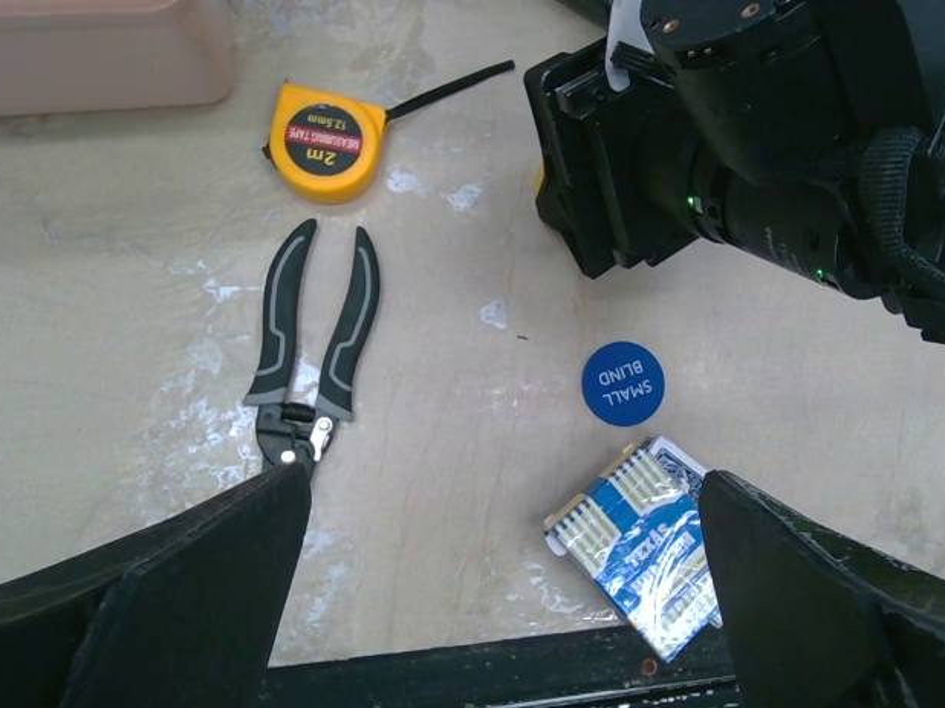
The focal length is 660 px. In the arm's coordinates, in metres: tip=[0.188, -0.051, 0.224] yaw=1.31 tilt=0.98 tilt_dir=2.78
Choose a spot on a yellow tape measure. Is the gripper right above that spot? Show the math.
Yellow tape measure: pixel (323, 149)
Going straight down, the gripper lands at: (457, 465)
Error right in the image ≈ -0.077 m
Error up in the image ≈ 0.166 m
Image right, in the arm's axes = (cos(yaw), sin(yaw)) = (cos(1.31), sin(1.31)) = (0.258, 0.966)
Image up, in the arm's axes = (-sin(yaw), cos(yaw)) = (-0.966, 0.258)
Move = error right × image right + error up × image up = -0.077 × (0.258, 0.966) + 0.166 × (-0.966, 0.258) = (-0.180, -0.032) m
Target = tip + move = (0.188, -0.051) + (-0.180, -0.032) = (0.008, -0.083) m
Distance to move = √((-0.180)² + (-0.032)²) = 0.183 m
Lined up (within 0.02 m)? 0.183 ≥ 0.02, so no
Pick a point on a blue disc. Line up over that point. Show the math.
Blue disc: pixel (624, 386)
Going straight down, the gripper lands at: (457, 465)
Error right in the image ≈ 0.094 m
Error up in the image ≈ 0.047 m
Image right, in the arm's axes = (cos(yaw), sin(yaw)) = (cos(1.31), sin(1.31)) = (0.258, 0.966)
Image up, in the arm's axes = (-sin(yaw), cos(yaw)) = (-0.966, 0.258)
Move = error right × image right + error up × image up = 0.094 × (0.258, 0.966) + 0.047 × (-0.966, 0.258) = (-0.021, 0.103) m
Target = tip + move = (0.188, -0.051) + (-0.021, 0.103) = (0.167, 0.052) m
Distance to move = √((-0.021)² + 0.103²) = 0.105 m
Lined up before the move (within 0.02 m)? 0.105 ≥ 0.02, so no
